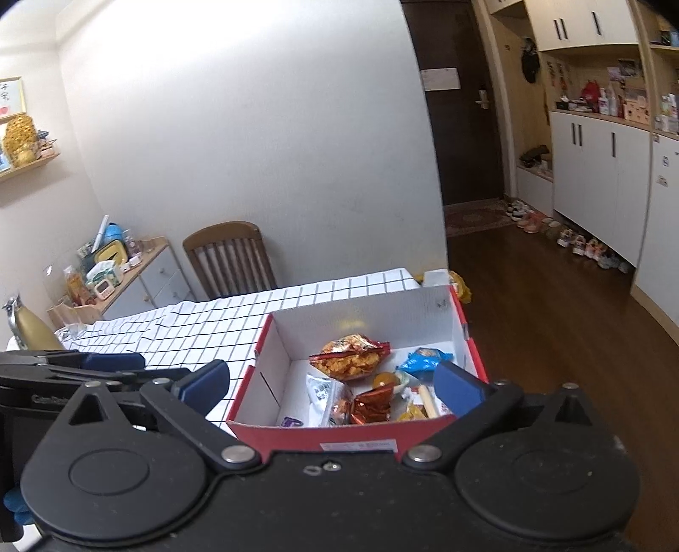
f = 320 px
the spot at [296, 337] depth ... 49.9 centimeters.
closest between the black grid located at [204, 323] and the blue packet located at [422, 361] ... The blue packet.
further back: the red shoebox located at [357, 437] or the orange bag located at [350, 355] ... The orange bag.
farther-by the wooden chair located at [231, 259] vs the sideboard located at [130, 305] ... 36.3 centimeters.
